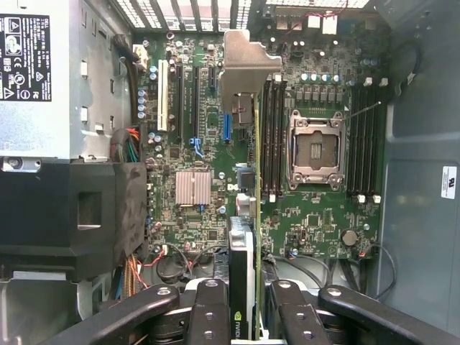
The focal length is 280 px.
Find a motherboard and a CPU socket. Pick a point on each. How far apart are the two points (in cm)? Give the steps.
Motherboard: pixel (321, 107), depth ≈ 36.3 cm
CPU socket: pixel (315, 154), depth ≈ 36.5 cm
Offset across the image ≈ 6.2 cm
Depth offset = 36.5 - 36.3 = 0.2 cm
Distance = √(offset across the image² + depth offset²) = √(6.2² + 0.2²) = 6.2 cm
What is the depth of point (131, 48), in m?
0.349
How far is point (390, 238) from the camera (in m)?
0.351
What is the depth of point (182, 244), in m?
0.372
